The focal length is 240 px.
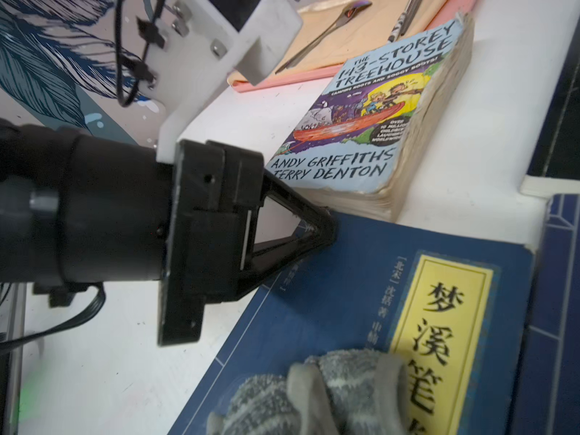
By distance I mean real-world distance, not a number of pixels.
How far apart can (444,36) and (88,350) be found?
1.085 feet

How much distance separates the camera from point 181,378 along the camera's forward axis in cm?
13.6

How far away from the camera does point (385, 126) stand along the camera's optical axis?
0.480 ft

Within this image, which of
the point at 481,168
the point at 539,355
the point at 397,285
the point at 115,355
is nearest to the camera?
the point at 539,355

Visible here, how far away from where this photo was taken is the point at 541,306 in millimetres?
82

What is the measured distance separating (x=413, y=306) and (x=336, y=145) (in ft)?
0.335

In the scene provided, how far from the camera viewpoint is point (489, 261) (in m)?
0.096

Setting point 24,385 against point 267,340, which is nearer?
point 267,340

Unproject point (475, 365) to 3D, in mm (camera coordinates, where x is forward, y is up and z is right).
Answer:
(82, -47, 62)

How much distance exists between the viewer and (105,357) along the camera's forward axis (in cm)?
17.0

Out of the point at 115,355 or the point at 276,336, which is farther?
the point at 115,355

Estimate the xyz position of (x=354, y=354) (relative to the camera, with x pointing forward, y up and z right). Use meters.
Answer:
(0.091, -0.048, 0.024)

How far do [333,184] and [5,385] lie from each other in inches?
11.58

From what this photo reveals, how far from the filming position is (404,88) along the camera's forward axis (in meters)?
0.158

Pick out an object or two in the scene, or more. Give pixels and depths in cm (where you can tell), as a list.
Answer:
- yellow title strip (438, 339): 9.0 cm
- blue book (312, 298): 12.4 cm
- Treehouse paperback (361, 124): 16.1 cm
- grey cloth (312, 391)

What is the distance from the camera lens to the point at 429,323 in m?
0.094

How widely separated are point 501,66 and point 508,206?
110 millimetres

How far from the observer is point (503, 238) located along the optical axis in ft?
0.351
